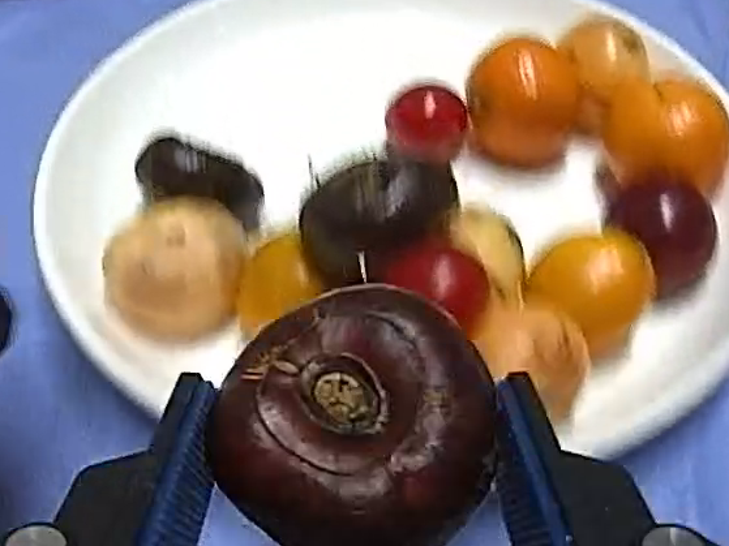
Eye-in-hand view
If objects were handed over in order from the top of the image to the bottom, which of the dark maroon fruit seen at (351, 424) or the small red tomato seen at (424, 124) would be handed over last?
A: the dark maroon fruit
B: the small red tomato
A: the dark maroon fruit
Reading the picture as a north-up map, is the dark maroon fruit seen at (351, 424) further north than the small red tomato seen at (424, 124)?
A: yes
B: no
B: no
